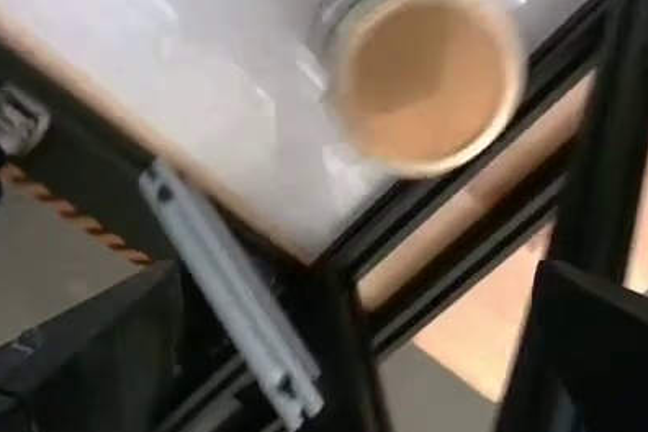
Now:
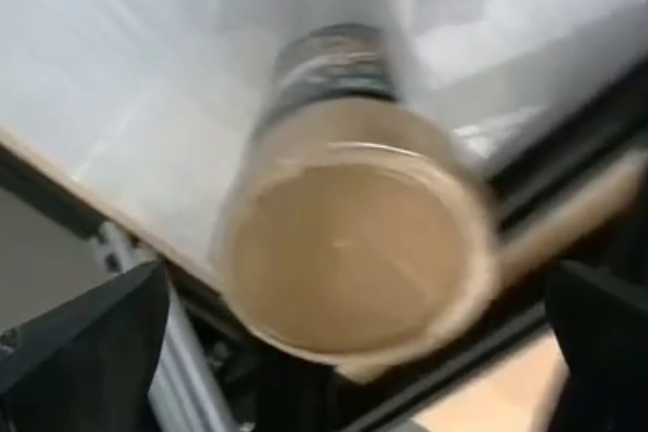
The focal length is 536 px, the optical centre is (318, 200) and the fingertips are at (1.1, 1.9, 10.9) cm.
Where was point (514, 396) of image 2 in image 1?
[498, 307]
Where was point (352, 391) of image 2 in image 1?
[368, 315]
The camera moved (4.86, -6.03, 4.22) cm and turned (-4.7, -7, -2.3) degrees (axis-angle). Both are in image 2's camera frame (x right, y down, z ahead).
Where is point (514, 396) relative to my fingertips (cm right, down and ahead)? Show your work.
In image 1: (498, 307)
Lens distortion: small
With the camera's turn undone = (498, 307) rotated by (4.7, 7, 2.3) degrees = (567, 275)
Disparity in y = 275 − 396 = -121 px
Pixels from centre = 275 − 200 = 75 px
Depth = (focal length × move down − pixels from centre × move ahead) ÷ disparity = (536 × (-6.03) − 75 × 4.22) ÷ (-121) = (-3232.08 − 316.5) ÷ (-121) = -3548.58 ÷ (-121) = 29.3 cm
Right of the camera ≈ 10.8 cm
Down from the camera ≈ 10.9 cm
From the fingertips = (right, down, depth) − fingertips = (10.8, 10.9, 29.3) − (1.1, 1.9, 10.9) = (9.7, 9.0, 18.4) cm
Between the fingers? no
